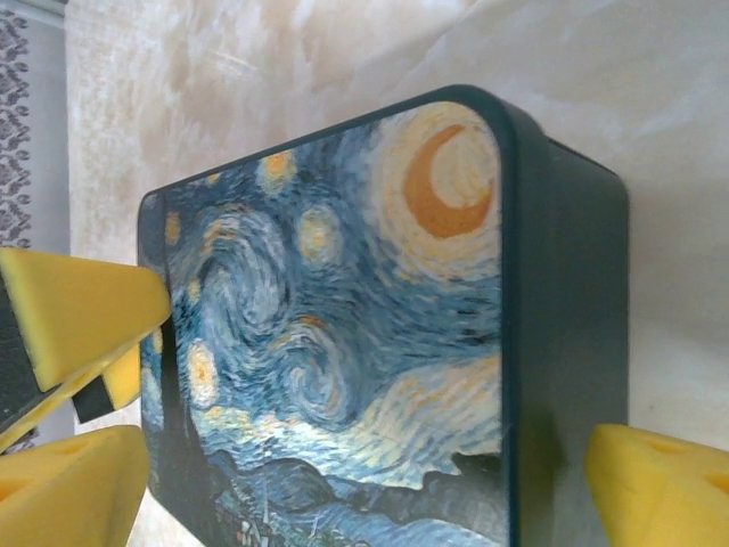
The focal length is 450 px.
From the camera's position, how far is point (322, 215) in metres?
0.105

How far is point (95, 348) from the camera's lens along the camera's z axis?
11.1 centimetres

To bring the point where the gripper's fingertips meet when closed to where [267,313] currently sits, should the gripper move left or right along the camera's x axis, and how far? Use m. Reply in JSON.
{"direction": "left", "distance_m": 0.027}

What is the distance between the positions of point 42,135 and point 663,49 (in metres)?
0.727

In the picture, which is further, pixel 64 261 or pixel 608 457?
pixel 64 261

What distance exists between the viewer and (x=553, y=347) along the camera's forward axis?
8.1 centimetres

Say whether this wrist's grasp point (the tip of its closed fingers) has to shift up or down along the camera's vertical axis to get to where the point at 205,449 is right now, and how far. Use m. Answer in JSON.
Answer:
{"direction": "down", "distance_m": 0.023}

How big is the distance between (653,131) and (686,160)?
0.012 metres

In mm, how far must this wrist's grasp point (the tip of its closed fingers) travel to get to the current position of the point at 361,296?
32

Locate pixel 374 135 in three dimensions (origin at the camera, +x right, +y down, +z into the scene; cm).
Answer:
(0.2, -3.0, 9.3)

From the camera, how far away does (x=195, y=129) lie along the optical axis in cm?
31.8

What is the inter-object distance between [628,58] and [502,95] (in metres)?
0.039

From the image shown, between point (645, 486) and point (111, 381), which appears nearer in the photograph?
point (645, 486)

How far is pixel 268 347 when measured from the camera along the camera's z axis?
123 mm

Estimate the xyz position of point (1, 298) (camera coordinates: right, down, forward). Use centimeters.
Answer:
(-8.3, 0.4, 10.1)

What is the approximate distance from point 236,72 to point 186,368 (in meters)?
0.199

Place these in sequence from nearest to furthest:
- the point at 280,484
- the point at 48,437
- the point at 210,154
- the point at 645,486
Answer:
1. the point at 645,486
2. the point at 280,484
3. the point at 210,154
4. the point at 48,437

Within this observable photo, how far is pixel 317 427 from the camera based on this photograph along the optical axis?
0.356 ft

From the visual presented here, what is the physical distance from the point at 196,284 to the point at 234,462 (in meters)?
0.059

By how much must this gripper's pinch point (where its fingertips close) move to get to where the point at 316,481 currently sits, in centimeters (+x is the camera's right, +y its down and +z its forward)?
(-1.3, 1.5, 1.6)

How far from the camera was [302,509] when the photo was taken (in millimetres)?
114

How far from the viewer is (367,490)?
0.097 meters

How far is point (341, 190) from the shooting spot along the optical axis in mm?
100

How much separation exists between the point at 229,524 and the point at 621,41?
18.7cm

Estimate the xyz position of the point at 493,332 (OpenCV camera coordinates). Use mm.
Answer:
(22, 9, 75)

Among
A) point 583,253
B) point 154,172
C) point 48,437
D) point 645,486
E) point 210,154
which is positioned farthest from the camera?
point 48,437

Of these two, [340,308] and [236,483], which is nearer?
[340,308]
